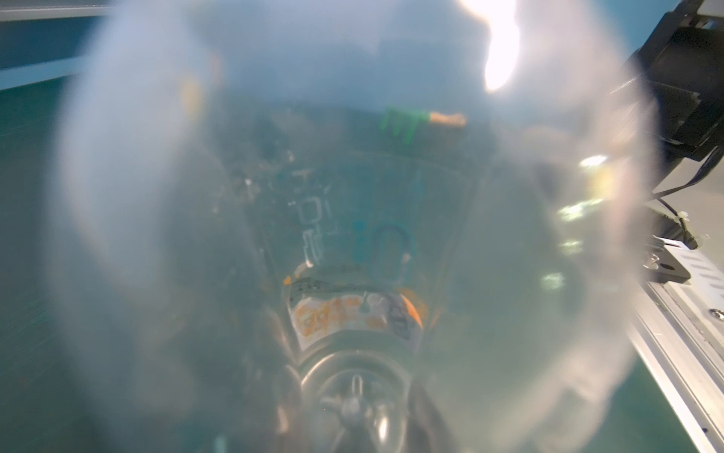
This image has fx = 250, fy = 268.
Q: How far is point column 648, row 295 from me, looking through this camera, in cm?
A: 19.5 cm
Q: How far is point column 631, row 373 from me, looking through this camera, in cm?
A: 15.1 cm
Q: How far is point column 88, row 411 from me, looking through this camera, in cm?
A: 11.1 cm
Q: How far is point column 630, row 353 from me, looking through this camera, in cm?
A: 15.9 cm
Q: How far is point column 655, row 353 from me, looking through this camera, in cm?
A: 16.2 cm
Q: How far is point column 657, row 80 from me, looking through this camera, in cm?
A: 21.5 cm
